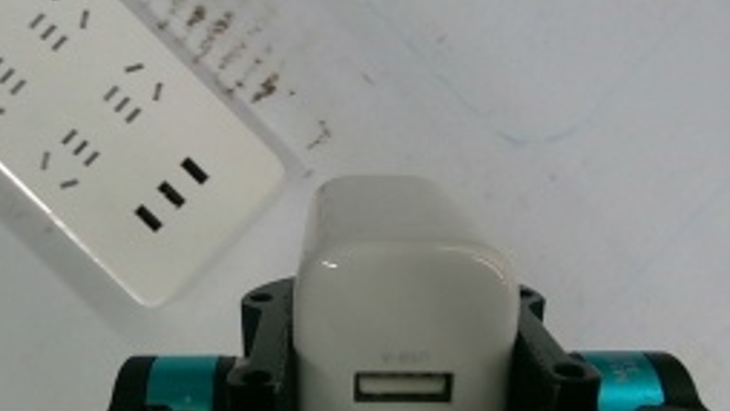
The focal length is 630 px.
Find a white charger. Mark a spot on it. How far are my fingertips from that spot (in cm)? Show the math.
Where the fingertips would meet: at (370, 329), depth ≈ 11.2 cm
White charger: at (403, 291), depth ≈ 8.3 cm
Ahead = object depth - fingertip depth = 8.3 - 11.2 = -2.9 cm
Right of the fingertips ≈ 0.2 cm
Down from the fingertips ≈ -0.7 cm
Straight-line distance = sqrt(ahead^2 + right^2 + down^2) = sqrt((-2.9)^2 + 0.2^2 + (-0.7)^2) = 3.0 cm
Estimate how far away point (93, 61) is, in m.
0.258
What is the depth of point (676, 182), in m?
0.300
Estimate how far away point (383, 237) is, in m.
0.083
